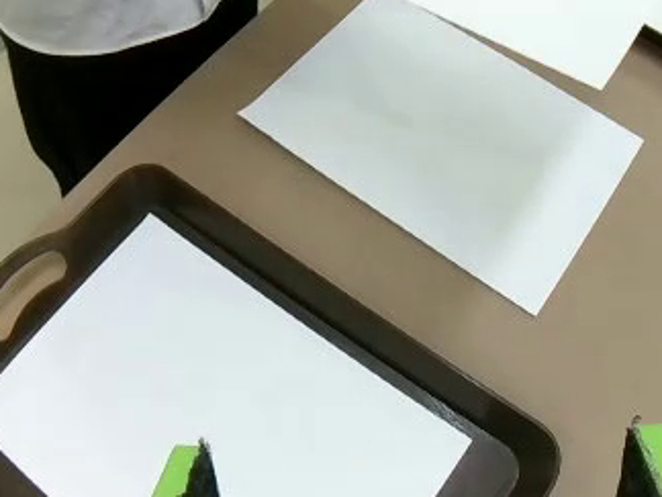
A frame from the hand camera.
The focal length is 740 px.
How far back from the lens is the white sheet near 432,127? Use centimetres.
From where the picture was taken, the white sheet near 432,127 is about 63.1 centimetres away.
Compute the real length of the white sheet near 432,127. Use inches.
The physical length of the white sheet near 432,127 comes to roughly 11.5 inches.
